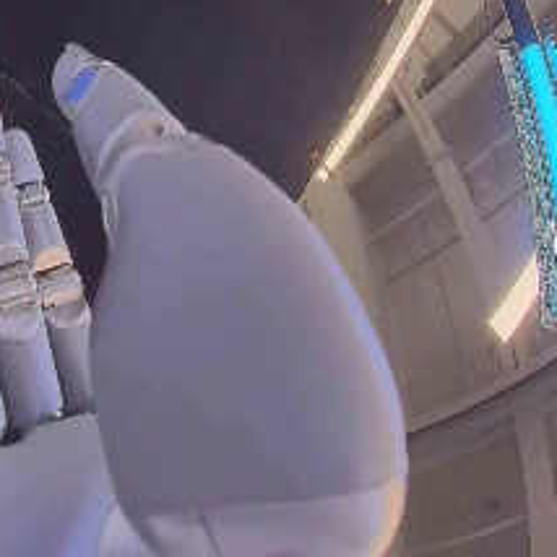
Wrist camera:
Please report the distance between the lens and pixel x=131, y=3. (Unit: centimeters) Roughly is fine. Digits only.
68
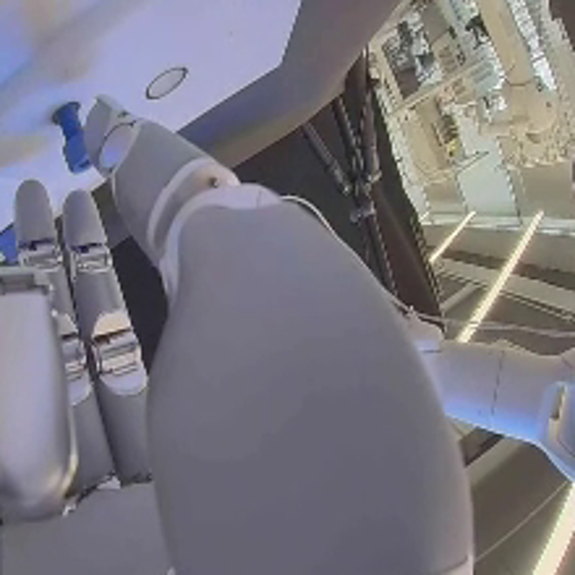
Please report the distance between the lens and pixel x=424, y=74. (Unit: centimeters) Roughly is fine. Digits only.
300
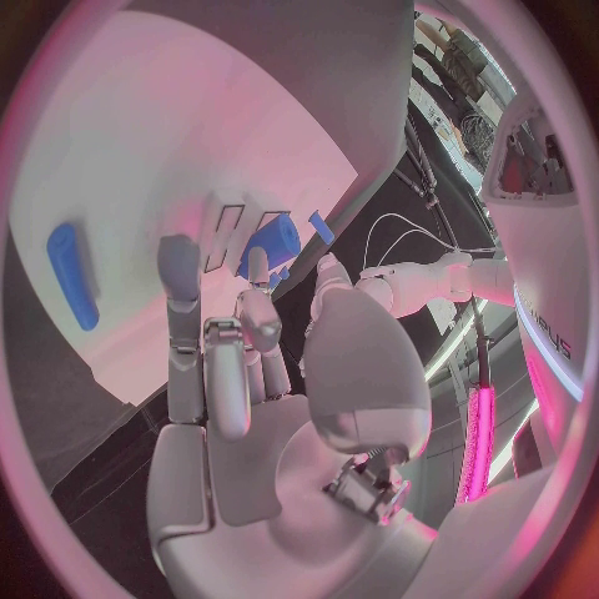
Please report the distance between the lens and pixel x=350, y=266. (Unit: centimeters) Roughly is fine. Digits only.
75
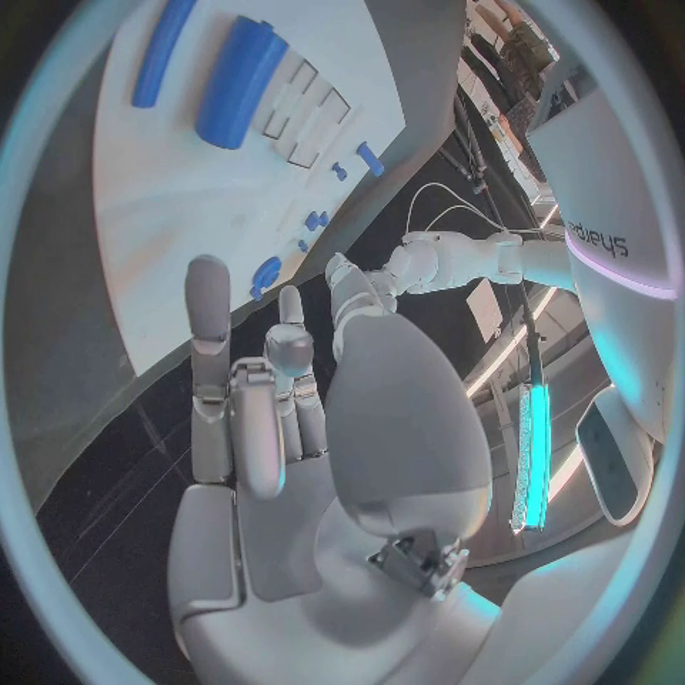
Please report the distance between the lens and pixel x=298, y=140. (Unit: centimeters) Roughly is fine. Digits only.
13
